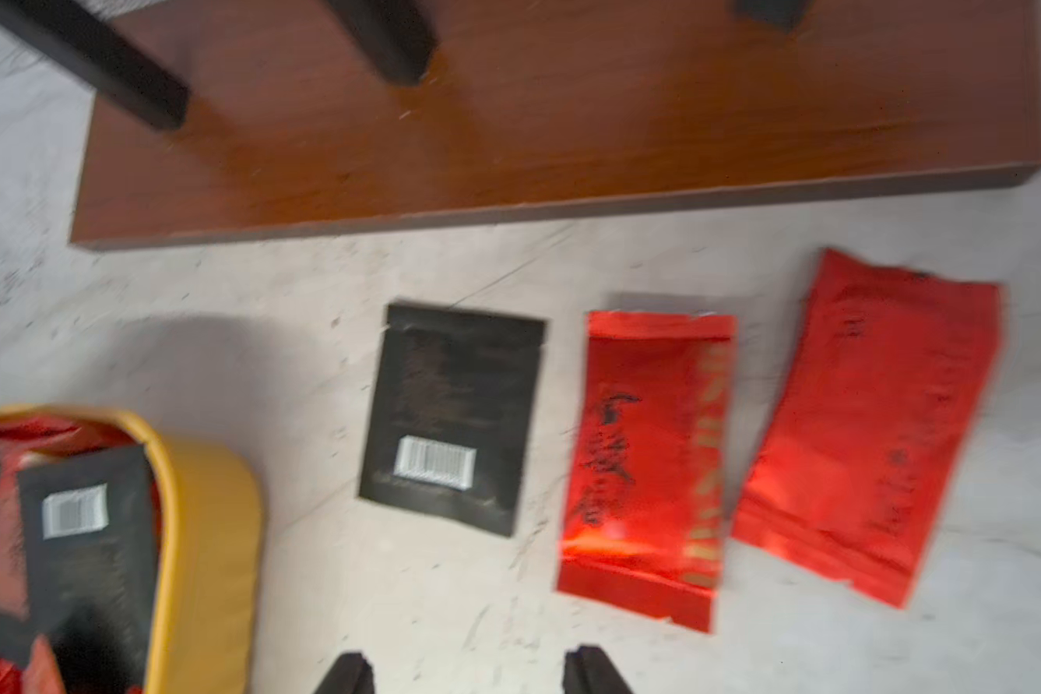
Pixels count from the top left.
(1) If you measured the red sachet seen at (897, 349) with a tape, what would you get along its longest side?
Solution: Best guess, 10.2 cm.
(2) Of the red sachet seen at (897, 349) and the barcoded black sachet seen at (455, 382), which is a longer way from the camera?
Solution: The barcoded black sachet, I'd say.
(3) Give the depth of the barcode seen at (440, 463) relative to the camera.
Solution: It's about 23.3 cm away.
